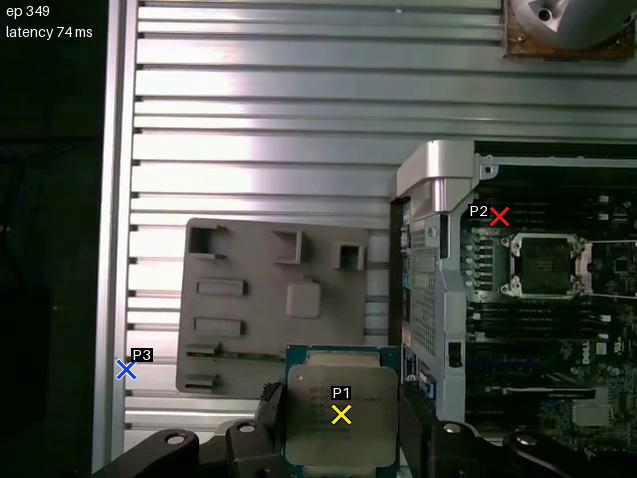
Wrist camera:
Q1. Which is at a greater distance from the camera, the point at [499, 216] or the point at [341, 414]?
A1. point at [499, 216]

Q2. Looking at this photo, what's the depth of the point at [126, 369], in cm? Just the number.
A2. 47.2

